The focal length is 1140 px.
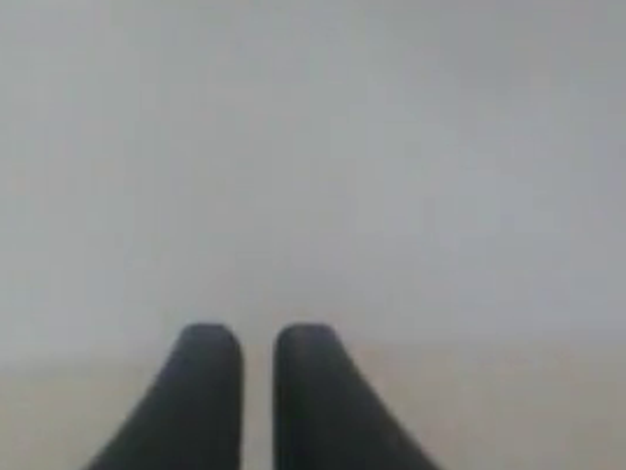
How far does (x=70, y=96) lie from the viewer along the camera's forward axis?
58.3cm

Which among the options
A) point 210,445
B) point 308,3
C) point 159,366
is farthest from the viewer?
point 159,366

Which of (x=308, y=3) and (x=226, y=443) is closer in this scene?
(x=226, y=443)

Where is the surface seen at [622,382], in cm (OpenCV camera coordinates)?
(17.4, 8.2, 66.5)

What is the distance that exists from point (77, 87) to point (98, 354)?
7.06 inches

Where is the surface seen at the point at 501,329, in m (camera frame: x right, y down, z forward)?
(0.108, 0.053, 0.669)

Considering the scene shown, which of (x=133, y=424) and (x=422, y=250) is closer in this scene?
(x=133, y=424)

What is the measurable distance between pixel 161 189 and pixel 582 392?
10.34 inches

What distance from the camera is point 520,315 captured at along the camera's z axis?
662mm

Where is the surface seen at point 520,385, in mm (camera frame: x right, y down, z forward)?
(118, 85, 668)

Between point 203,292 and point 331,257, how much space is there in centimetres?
7.7

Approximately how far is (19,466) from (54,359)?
7.5 cm

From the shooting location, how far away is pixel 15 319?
26.35 inches

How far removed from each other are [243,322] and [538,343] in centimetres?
17.1

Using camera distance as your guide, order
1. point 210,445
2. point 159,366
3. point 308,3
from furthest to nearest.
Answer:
point 159,366, point 308,3, point 210,445

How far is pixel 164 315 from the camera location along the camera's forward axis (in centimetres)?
66.6

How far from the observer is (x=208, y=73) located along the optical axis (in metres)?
0.57

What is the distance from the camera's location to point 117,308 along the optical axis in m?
0.66

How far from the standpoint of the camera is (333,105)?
1.918ft

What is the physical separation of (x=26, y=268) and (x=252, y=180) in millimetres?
143

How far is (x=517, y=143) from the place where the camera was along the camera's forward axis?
0.60 m

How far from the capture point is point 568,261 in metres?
0.64

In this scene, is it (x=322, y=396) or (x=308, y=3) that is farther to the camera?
(x=308, y=3)
